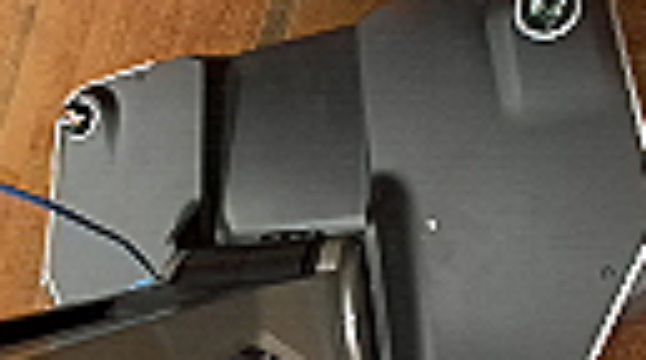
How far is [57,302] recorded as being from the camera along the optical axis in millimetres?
552

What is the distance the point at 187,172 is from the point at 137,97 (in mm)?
131

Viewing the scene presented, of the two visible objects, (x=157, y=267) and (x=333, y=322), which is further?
(x=157, y=267)

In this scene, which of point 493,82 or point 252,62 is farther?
point 252,62

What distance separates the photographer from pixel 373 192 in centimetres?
42.5

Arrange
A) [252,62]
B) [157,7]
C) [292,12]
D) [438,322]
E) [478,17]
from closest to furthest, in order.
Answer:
[438,322], [478,17], [252,62], [292,12], [157,7]

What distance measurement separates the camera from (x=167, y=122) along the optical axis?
54.3 centimetres

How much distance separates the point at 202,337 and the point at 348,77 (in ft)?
1.206

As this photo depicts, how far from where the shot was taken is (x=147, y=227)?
0.520 meters

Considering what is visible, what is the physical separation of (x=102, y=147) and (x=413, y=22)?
39.9 cm

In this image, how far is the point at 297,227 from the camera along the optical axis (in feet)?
1.584

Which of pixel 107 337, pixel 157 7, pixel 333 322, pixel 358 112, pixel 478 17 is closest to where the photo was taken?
pixel 107 337

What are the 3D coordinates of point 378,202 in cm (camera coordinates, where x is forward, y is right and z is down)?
(42.1, 5.2, 2.1)

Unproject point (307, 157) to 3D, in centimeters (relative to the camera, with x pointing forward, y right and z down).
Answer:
(50.2, -1.6, -2.5)

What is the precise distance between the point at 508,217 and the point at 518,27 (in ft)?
0.569

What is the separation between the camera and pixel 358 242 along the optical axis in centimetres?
39.2

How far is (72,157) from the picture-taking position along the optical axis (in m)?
0.584

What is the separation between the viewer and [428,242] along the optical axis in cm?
40.0

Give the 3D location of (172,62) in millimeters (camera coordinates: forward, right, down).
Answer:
(561, -183, -144)

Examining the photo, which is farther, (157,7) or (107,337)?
(157,7)

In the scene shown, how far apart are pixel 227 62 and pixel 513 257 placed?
403 millimetres

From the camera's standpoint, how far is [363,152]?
1.556 feet

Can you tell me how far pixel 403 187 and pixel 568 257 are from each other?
150 mm
